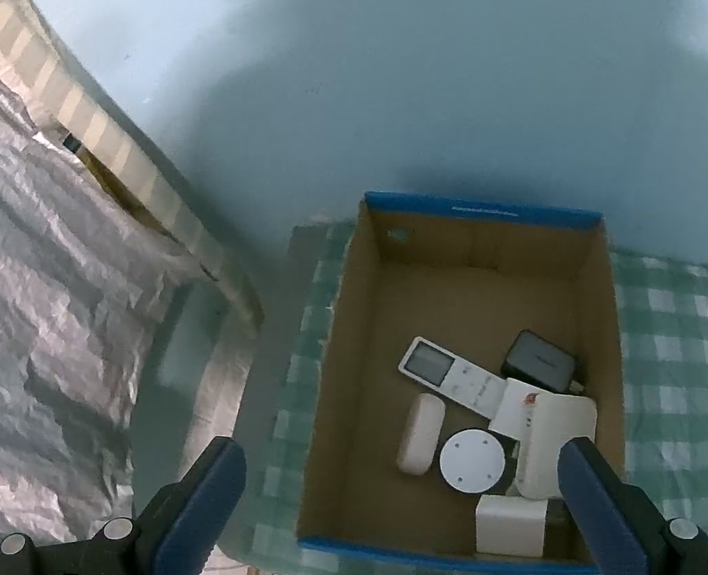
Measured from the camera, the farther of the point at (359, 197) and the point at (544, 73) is the point at (359, 197).
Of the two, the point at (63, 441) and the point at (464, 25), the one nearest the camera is the point at (464, 25).
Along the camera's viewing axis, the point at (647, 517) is 6 centimetres out.
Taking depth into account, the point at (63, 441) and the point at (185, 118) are 36 centimetres apart.
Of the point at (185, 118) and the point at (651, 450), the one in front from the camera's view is the point at (651, 450).
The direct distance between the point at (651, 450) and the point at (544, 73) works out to 35 centimetres.
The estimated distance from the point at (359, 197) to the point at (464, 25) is 24 centimetres.
